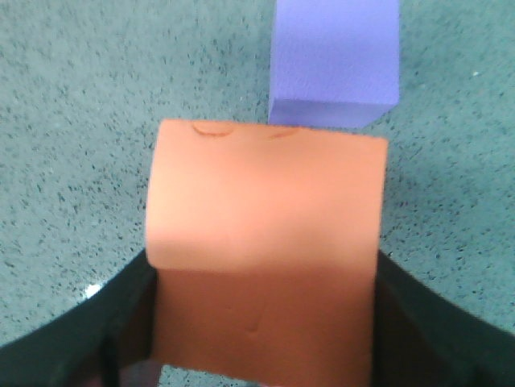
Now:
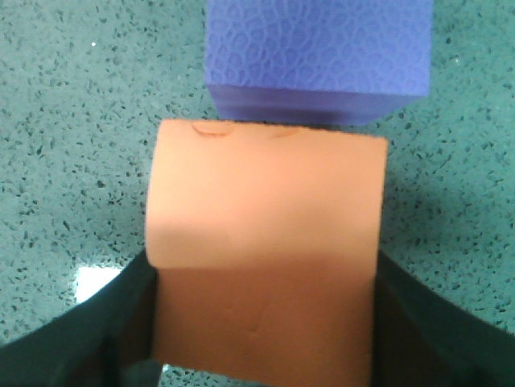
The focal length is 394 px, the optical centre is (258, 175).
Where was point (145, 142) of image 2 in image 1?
hidden
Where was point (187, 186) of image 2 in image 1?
moved
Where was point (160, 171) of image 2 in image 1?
moved
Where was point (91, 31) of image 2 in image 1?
[183, 68]
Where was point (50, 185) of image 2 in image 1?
hidden
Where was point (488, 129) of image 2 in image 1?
[445, 130]
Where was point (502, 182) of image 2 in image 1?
[456, 165]
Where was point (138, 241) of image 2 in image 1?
hidden
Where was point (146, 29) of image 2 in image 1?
[218, 67]
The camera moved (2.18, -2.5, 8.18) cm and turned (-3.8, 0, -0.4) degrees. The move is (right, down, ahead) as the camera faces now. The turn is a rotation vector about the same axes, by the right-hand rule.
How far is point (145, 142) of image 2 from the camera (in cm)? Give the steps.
Same point in image 1: hidden, so can't triangulate
Depth ~ 16.5 cm
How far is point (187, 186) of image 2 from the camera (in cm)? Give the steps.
Same point in image 1: it moved, so can't triangulate
Depth ~ 9.7 cm
